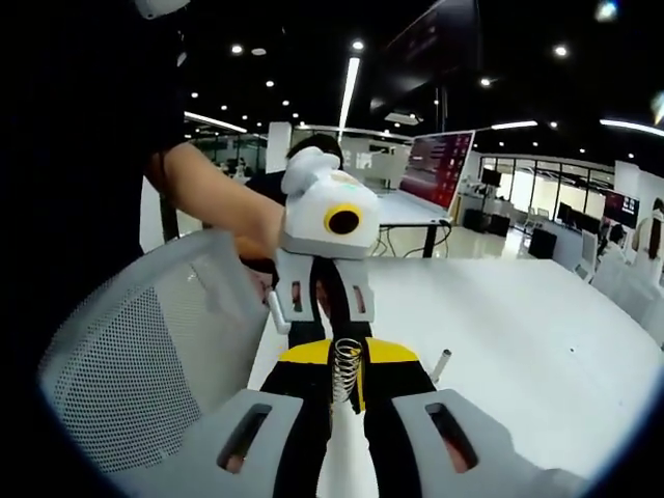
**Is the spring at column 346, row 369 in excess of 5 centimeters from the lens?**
Yep.

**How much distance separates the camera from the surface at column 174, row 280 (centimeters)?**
20.2 centimeters.

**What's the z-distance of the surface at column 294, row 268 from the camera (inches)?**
6.9 inches.

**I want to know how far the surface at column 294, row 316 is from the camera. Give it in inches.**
5.9 inches.

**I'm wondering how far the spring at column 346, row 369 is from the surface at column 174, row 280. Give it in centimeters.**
21.9 centimeters.

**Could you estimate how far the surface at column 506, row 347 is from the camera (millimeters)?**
278 millimeters.

